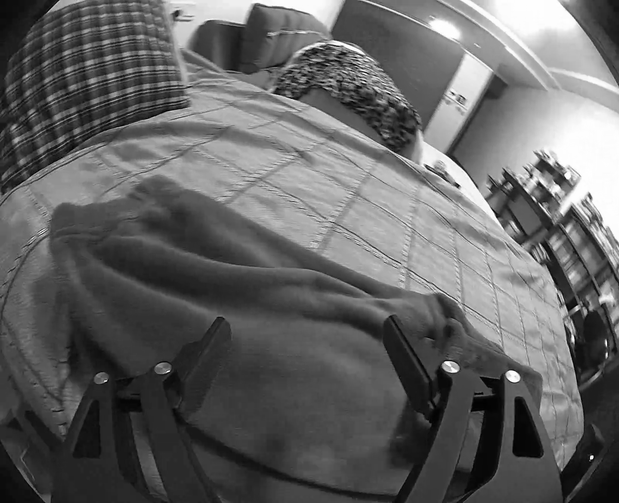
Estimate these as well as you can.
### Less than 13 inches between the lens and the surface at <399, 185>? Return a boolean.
False

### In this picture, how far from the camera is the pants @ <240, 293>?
7.0 inches.

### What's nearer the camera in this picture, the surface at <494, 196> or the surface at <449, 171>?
The surface at <449, 171>.

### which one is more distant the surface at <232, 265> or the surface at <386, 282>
The surface at <386, 282>.

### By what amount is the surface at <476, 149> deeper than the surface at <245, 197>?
134.2 inches.

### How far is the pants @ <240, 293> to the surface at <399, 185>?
19.3 inches.

